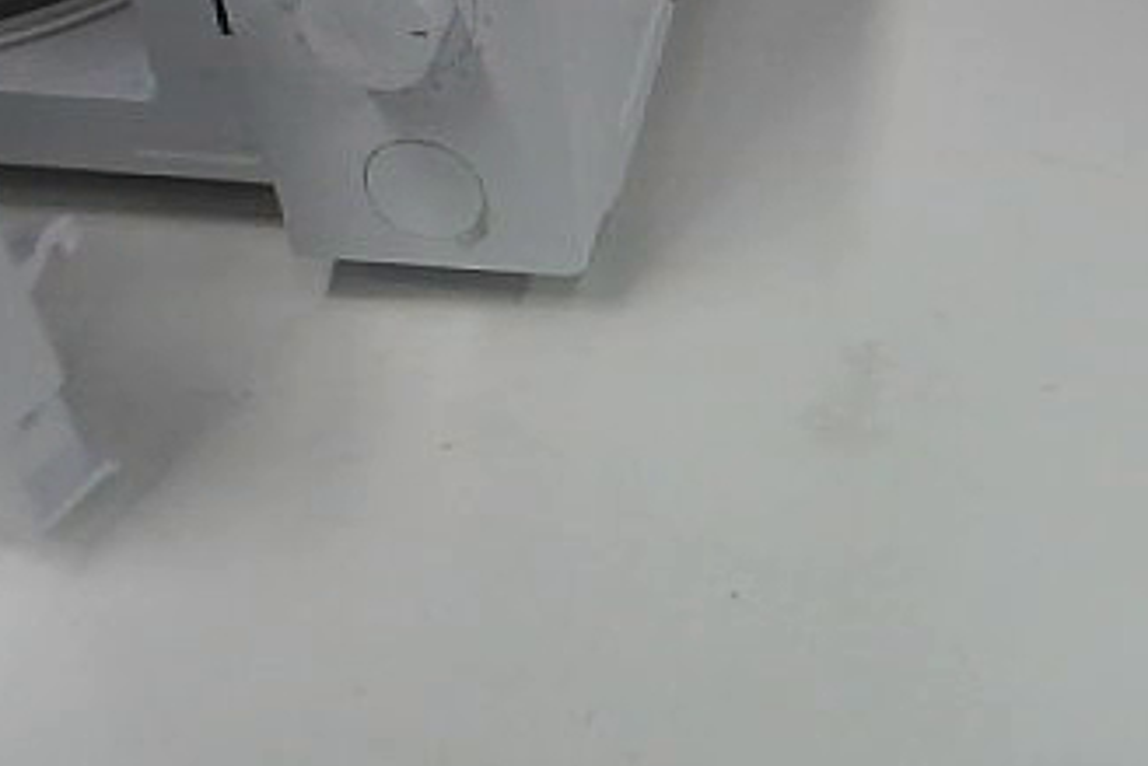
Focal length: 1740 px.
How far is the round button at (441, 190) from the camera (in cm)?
51.4
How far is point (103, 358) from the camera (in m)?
0.523
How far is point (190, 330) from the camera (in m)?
0.531
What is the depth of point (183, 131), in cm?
50.6
